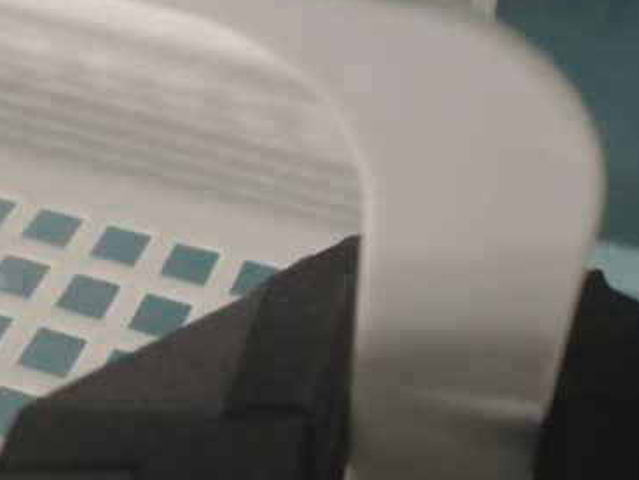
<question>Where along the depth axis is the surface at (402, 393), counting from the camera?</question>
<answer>That's 0.106 m.</answer>
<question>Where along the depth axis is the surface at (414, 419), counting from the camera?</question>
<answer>That's 0.108 m.</answer>
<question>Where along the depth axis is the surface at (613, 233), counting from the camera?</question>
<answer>That's 0.236 m.</answer>
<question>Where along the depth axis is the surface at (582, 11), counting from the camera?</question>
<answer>That's 0.210 m.</answer>
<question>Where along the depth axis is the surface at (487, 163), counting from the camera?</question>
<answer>That's 0.089 m.</answer>
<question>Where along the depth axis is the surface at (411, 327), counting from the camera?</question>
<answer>That's 0.101 m.</answer>
